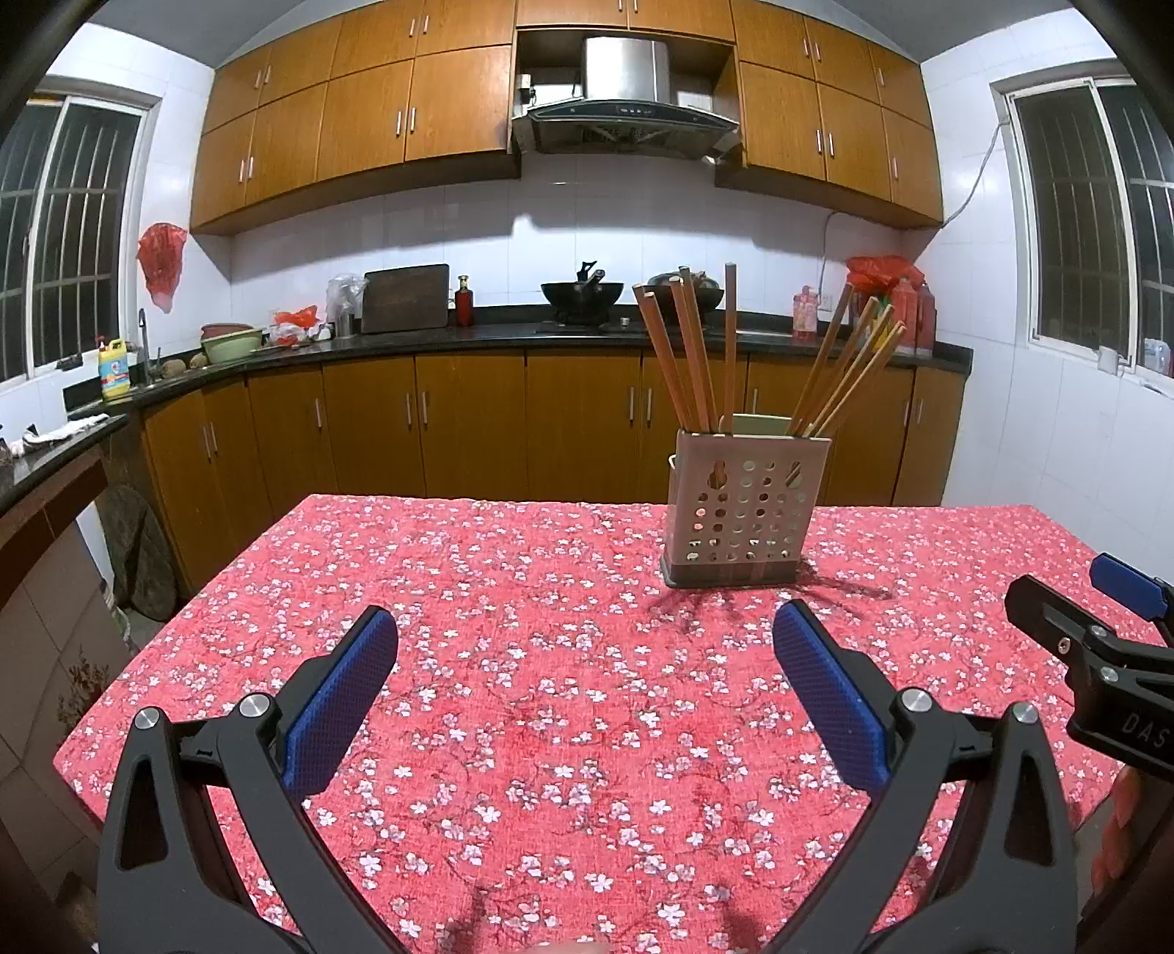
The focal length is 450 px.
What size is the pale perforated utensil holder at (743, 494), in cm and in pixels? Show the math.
Physical size: about 15.4 cm
Opposite edges: (739, 586), (753, 414)
Size in the image = sqrt((753 - 739)^2 + (586 - 414)^2) = 173 px
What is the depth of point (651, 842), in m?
0.168
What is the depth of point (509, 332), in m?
1.549
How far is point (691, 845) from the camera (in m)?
0.165
